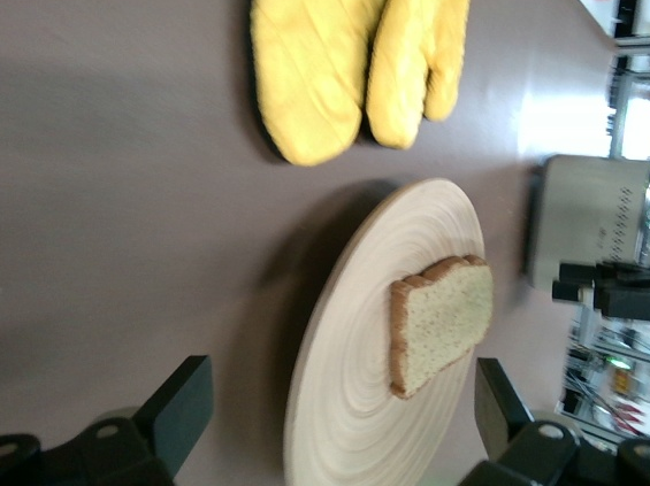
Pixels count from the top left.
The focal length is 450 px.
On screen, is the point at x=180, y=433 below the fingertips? yes
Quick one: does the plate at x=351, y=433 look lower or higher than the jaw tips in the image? lower
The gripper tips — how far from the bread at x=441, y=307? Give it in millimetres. 281
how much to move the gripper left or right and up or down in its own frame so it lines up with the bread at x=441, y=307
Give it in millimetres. right by 77; down by 51
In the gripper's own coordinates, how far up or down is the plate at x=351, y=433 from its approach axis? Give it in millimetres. down by 137
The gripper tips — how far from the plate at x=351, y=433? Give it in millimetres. 236
